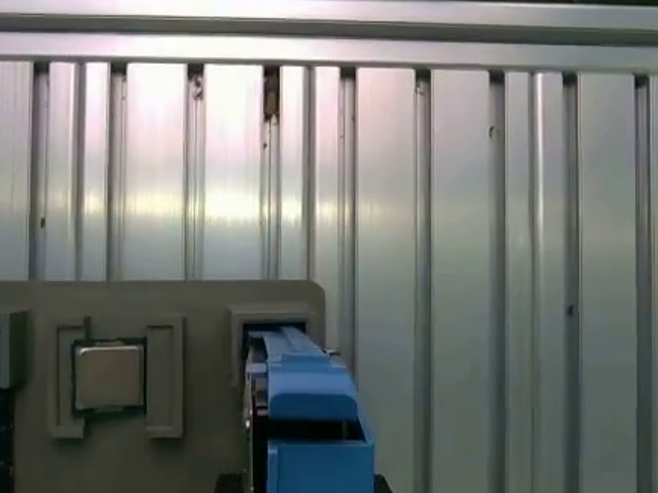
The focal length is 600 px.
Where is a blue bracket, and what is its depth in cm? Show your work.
Location: (319, 460)
Endpoints: (268, 458), (372, 448)
Size in pixels = √((372 - 268)² + (458 - 448)²) = 104 px
True size ≈ 2.0 cm
Distance from the camera = focal length · true size / size in pixels = 600 · 2.0 / 104 = 11.5 cm
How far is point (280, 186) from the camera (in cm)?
31.5
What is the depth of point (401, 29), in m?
0.32
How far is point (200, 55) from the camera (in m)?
0.31
